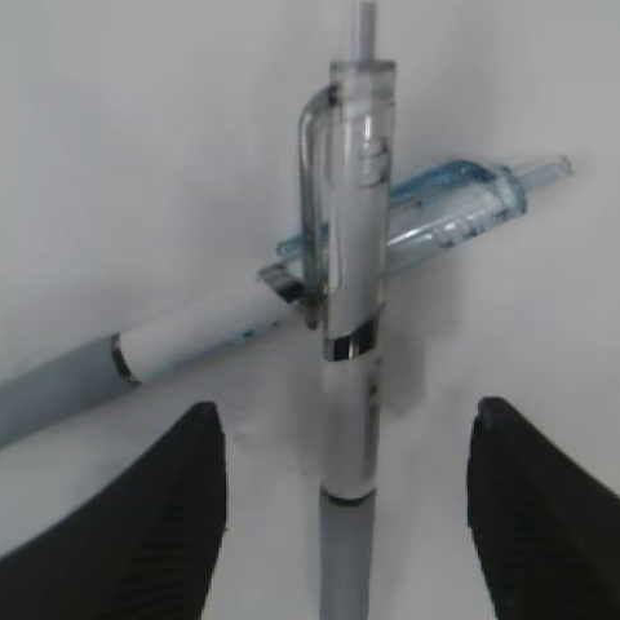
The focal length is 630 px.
The side offset from the fingertips to the blue-tinted pen at 425,227 works out to 1.6 cm to the right.
